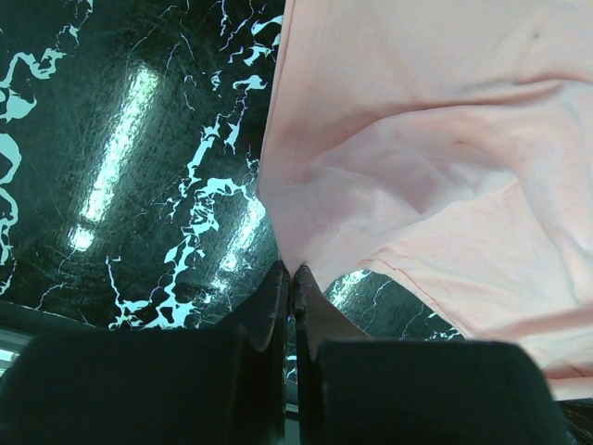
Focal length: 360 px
Prompt: Distance of the spot at (423, 116) from the lens?
A. 7 centimetres
B. 3 centimetres
C. 28 centimetres
D. 14 centimetres
Response: C.

Prompt: Distance of the spot at (416, 327) from the lens?
A. 37 centimetres
B. 75 centimetres
Response: A.

Prompt: Distance of the spot at (225, 98) from the lens?
A. 6 centimetres
B. 12 centimetres
C. 25 centimetres
Response: C.

